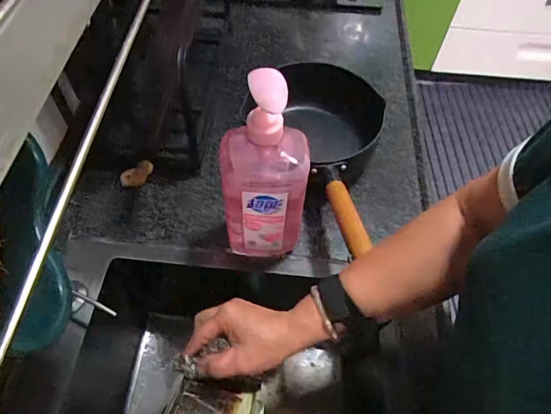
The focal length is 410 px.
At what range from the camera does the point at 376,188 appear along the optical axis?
0.618 meters

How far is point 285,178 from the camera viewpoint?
0.414m

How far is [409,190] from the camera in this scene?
0.619m

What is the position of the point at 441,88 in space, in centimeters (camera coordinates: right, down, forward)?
(73.7, -52.3, 183.5)

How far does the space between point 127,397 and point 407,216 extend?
52.3 cm

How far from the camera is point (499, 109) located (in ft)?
5.614

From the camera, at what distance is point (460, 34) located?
153.5 cm

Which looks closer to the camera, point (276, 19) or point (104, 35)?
point (104, 35)

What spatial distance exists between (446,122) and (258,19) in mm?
1185

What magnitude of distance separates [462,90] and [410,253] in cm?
166.9

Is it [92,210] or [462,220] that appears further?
[92,210]

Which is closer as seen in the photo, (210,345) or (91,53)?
(210,345)

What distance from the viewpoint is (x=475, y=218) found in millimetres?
355

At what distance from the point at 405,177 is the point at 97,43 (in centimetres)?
46.6

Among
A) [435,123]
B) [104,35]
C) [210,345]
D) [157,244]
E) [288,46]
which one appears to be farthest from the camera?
[435,123]

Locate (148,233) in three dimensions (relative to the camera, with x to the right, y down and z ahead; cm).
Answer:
(-17.8, 3.7, 56.5)

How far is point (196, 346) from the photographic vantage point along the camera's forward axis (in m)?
0.414

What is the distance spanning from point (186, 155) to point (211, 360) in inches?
12.47

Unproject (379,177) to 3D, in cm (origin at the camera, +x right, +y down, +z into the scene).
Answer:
(16.1, -4.6, 63.4)

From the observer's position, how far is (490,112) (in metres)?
1.713

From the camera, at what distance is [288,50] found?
849 millimetres

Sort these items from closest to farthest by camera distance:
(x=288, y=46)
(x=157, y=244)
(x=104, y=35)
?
(x=104, y=35), (x=157, y=244), (x=288, y=46)

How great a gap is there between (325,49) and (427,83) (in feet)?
4.040
